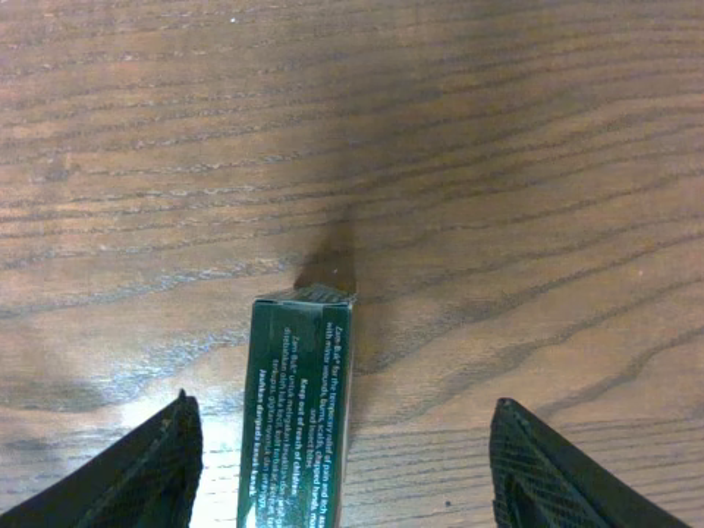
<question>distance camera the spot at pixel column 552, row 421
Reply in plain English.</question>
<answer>0.179m.</answer>
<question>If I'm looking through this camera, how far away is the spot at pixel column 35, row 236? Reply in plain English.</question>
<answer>0.172m or so.</answer>
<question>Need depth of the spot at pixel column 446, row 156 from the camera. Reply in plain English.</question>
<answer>Looks like 0.180m.</answer>
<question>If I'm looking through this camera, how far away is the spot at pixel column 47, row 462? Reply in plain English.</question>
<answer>Around 0.171m.</answer>
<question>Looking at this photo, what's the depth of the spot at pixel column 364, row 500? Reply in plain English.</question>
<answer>Maybe 0.176m.</answer>
